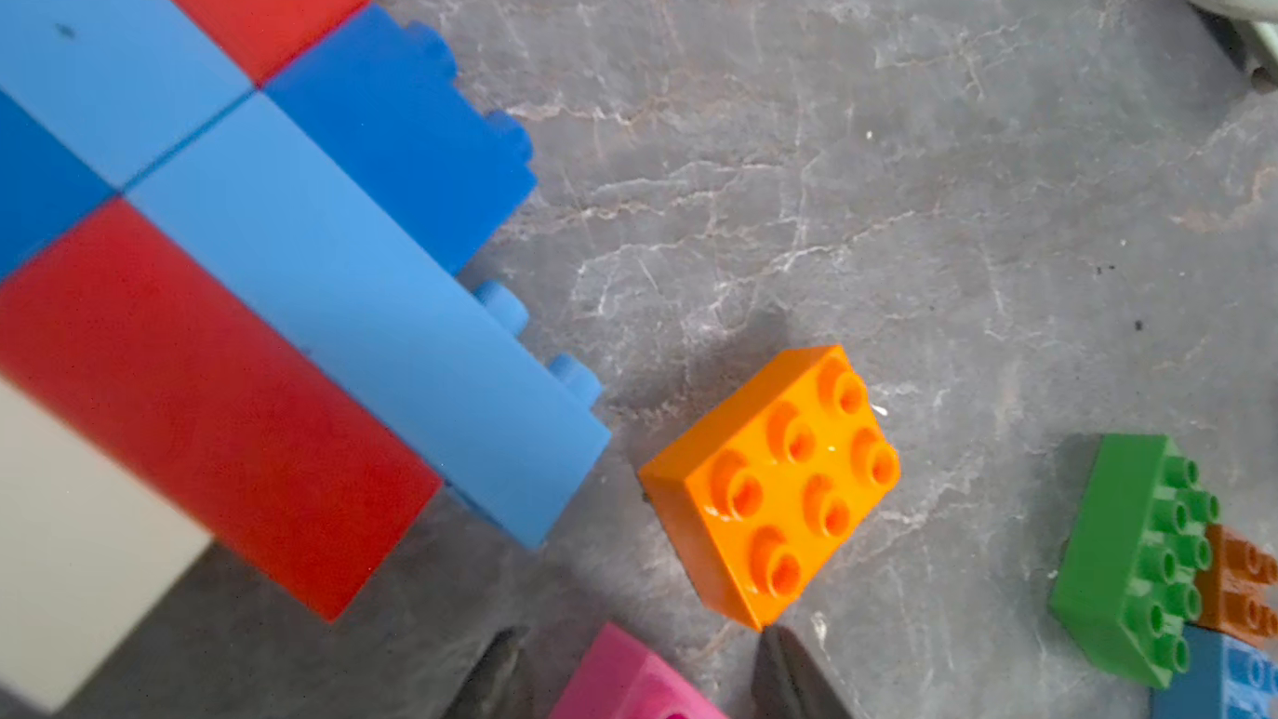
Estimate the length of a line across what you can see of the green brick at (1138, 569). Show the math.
Actual size ≈ 6.8 cm
Edge pixels: (1107, 671), (1176, 449)
Apparent size = sqrt((1176 - 1107)^2 + (671 - 449)^2) = 232 px
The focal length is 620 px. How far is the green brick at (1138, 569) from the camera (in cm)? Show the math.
Distance from the camera = focal length * actual size / apparent size = 620 * 6.8 / 232 = 18.2 cm
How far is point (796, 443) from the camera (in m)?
0.12
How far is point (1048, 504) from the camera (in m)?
0.20
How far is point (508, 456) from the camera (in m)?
0.08
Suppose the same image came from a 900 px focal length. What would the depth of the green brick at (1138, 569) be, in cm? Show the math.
Distance from the camera = focal length * actual size / apparent size = 900 * 6.8 / 232 = 26.4 cm
